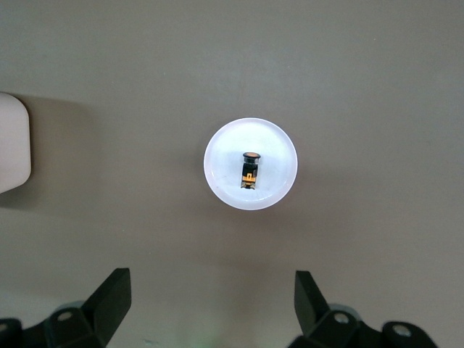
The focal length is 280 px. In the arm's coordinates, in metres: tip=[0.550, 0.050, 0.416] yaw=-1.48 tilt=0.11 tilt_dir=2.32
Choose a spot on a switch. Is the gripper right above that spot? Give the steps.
Switch: pixel (250, 169)
Where the gripper would land: (244, 169)
Gap right in the image ≈ 0.012 m
Gap up in the image ≈ 0.002 m
Image right, in the arm's axes = (cos(yaw), sin(yaw)) = (cos(-1.48), sin(-1.48)) = (0.091, -0.996)
Image up, in the arm's axes = (-sin(yaw), cos(yaw)) = (0.996, 0.091)
Move = gap right × image right + gap up × image up = 0.012 × (0.091, -0.996) + 0.002 × (0.996, 0.091) = (0.003, -0.012) m
Goal = tip + move = (0.550, 0.050) + (0.003, -0.012) = (0.553, 0.038) m
Distance to move = √(0.003² + (-0.012)²) = 0.012 m
Lined up (within 0.02 m)? 0.012 < 0.02, so yes
